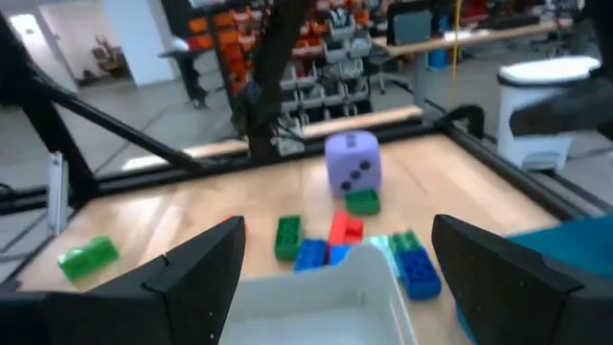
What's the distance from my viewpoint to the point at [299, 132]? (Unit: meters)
Approx. 0.678 meters.
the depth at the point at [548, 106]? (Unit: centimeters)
Approx. 18.1 centimeters.
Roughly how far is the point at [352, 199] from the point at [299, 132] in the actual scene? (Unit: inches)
Approx. 11.2 inches.
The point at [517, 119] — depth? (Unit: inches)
Approx. 8.0 inches.
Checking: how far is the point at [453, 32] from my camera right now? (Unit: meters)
Approx. 2.076 meters.
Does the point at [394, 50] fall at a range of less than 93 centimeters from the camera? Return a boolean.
False
